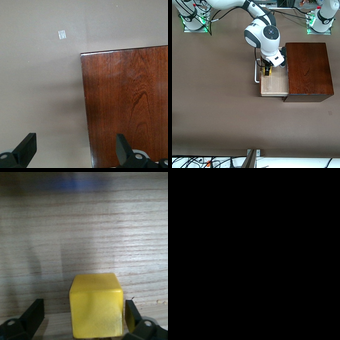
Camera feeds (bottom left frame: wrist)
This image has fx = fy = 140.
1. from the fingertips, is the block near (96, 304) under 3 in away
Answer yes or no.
yes
